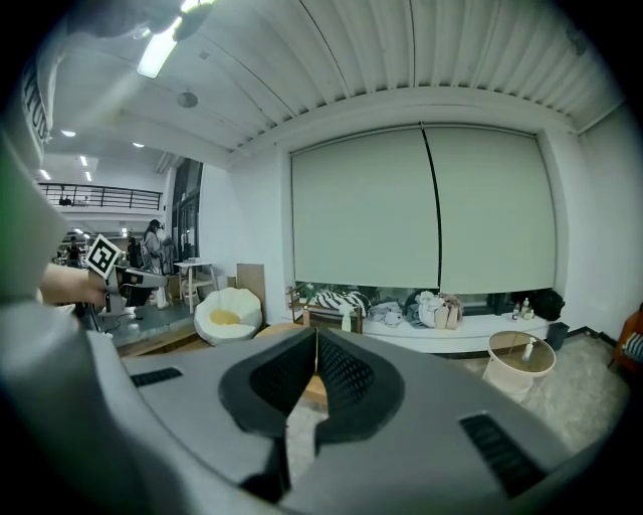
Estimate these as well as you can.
**What's the camera's distance to the spot at pixel [403, 186]? Round it.**
1.4 m

**What's the range from the camera to the spot at pixel [197, 261]? Round it.**
2.3 m

**What's the camera's distance to the spot at pixel [457, 222]? Round it.**
1.2 m

**What depth would a depth sensor at the camera report for the spot at pixel [329, 261]? Round it.**
1.9 m

**How far does the spot at pixel [202, 146] lie from the point of view of this shot? Round it.**
1.7 m

**i need the depth for the spot at pixel [287, 290]
Round it.**
2.0 m

**What distance is the spot at pixel [347, 149] from the camera at? Round it.**
1.6 m

**Between the spot at pixel [403, 186] and the spot at pixel [457, 222], what's the distance? Round it.**
0.7 m

